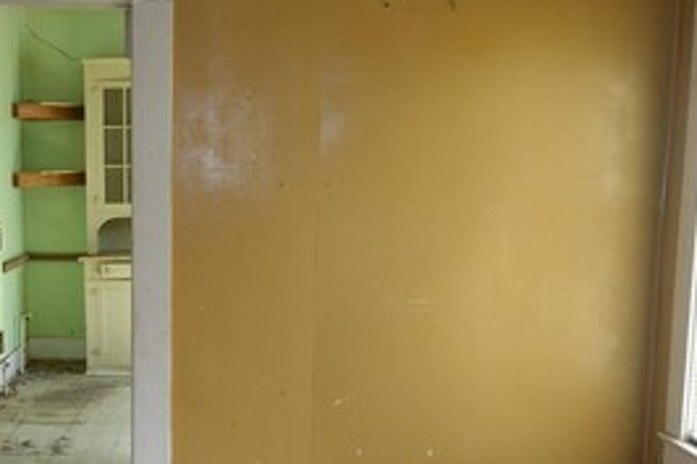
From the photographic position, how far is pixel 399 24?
173 inches

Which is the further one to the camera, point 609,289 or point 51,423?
point 51,423

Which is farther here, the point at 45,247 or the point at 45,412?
the point at 45,247

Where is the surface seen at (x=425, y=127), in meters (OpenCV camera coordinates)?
(0.28, -0.40, 4.41)

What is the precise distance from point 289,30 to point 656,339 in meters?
1.87

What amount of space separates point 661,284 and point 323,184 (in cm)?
136

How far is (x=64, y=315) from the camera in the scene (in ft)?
28.5

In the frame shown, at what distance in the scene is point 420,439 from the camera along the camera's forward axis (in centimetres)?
445

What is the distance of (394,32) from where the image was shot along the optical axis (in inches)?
173

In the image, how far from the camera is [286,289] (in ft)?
14.4

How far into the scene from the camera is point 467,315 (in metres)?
4.45

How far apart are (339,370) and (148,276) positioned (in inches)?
33.9

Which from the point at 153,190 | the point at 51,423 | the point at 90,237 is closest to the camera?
the point at 153,190

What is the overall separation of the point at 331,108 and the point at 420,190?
47cm

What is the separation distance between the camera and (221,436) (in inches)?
172

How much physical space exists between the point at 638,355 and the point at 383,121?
1.36 meters

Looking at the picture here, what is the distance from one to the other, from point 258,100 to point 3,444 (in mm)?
2854

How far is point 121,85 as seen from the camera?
8.27 metres

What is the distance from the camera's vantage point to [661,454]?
14.2ft

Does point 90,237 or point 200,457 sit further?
point 90,237

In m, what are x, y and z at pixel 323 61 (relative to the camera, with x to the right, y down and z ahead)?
(-0.11, -0.66, 4.36)

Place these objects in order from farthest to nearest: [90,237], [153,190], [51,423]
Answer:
[90,237] > [51,423] > [153,190]

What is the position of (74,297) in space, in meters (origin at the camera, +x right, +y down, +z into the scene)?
(-2.24, 0.53, 8.70)
